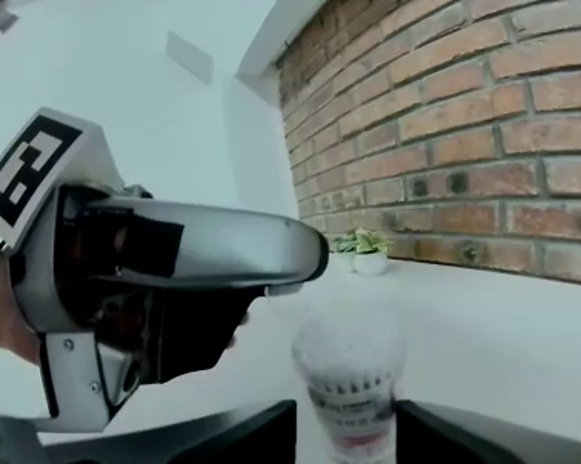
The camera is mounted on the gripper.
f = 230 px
Question: What is the direct line distance between the container located at <351, 403> and the surface at <226, 194>? [m] A rough figure will do. Answer in a sentence.
Answer: distance from the container located at <351, 403> to the surface at <226, 194> is roughly 0.81 meters

Question: distance camera the container located at <351, 403>
[m] A rough figure will do. Answer in a sentence.
Answer: From where the picture was taken, the container located at <351, 403> is about 0.07 meters away.

Question: Let me know the depth of the surface at <469, 240>. [m] A rough figure will do. Answer in a sentence.
Answer: From the lens, the surface at <469, 240> is about 0.32 meters away.

